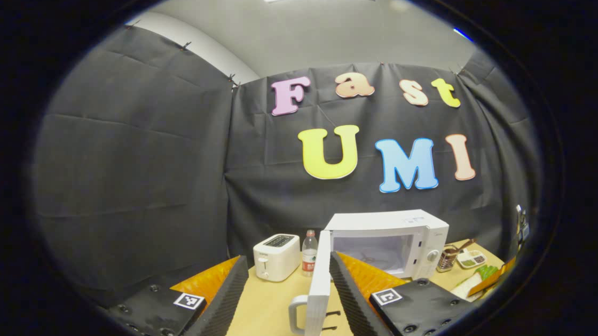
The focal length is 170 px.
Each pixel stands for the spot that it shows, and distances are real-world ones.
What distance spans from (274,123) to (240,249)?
99.5cm

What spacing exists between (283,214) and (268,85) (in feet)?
3.676

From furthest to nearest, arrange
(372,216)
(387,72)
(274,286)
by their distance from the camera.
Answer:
(387,72), (372,216), (274,286)

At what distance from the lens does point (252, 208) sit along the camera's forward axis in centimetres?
98.0

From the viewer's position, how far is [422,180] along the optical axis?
2.486ft

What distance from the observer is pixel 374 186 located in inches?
33.04

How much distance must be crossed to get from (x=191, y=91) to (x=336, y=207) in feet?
3.980

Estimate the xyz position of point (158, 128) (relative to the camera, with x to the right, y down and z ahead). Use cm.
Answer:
(-69.8, -24.9, 62.8)

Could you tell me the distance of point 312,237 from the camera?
0.634 m

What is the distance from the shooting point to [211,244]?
2.587ft

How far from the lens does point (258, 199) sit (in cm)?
97.8

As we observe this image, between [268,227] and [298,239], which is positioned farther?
[268,227]

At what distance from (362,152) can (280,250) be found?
69.9cm

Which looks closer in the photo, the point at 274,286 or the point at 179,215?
the point at 274,286

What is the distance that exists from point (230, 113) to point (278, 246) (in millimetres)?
1106

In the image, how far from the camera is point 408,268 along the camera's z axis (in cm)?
41.3

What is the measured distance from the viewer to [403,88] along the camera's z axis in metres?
0.895

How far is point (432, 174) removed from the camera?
0.740 m

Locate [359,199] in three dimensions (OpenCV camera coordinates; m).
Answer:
(0.323, 0.182, 0.849)

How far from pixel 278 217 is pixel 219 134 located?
72.2cm

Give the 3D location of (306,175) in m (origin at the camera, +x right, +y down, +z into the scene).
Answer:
(0.040, 0.045, 0.947)

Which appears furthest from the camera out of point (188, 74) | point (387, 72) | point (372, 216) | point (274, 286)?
point (387, 72)

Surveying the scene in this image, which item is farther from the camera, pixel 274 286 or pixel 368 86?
pixel 368 86
